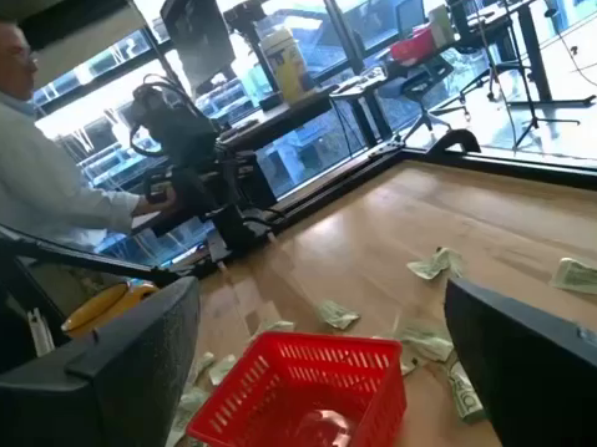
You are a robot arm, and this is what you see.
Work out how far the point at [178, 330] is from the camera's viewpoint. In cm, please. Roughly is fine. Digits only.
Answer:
9
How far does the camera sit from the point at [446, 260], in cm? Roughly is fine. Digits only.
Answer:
45
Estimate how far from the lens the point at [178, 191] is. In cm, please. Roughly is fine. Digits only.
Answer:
60
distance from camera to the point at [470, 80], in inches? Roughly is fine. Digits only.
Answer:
127
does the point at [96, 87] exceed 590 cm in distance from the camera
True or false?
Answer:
False
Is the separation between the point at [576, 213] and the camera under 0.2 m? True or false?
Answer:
False
